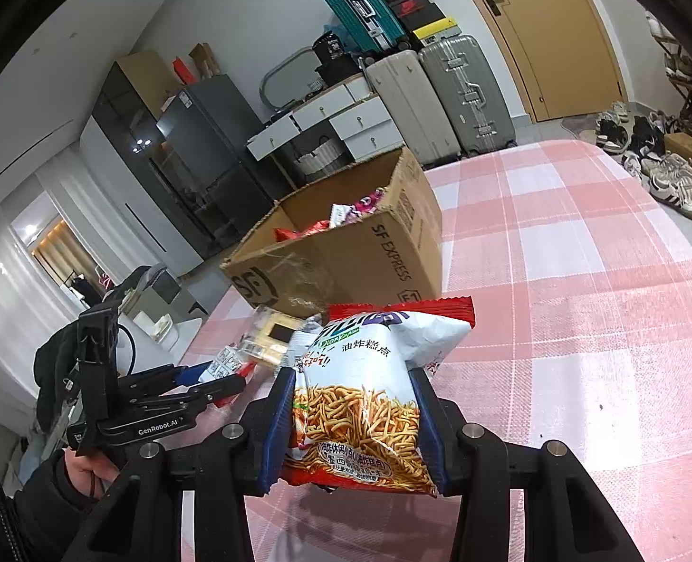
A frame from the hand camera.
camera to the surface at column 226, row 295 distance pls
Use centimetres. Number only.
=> 59
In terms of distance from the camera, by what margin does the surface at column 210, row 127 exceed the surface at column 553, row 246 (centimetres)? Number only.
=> 177
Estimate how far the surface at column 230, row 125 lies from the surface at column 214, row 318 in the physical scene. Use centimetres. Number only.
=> 223
